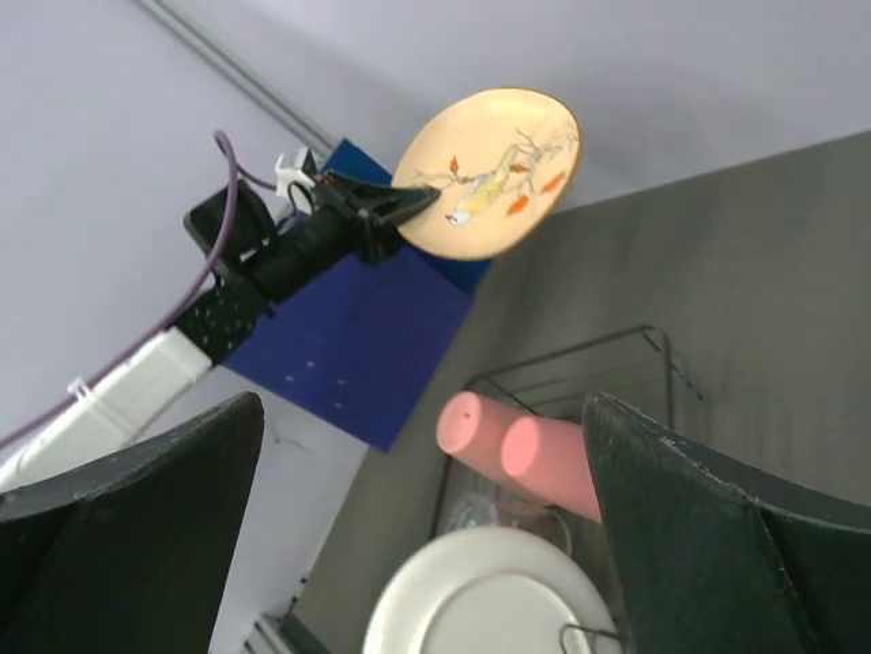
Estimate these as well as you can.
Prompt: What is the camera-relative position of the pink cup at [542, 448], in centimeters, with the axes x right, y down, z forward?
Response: [8.7, 9.5, 43.4]

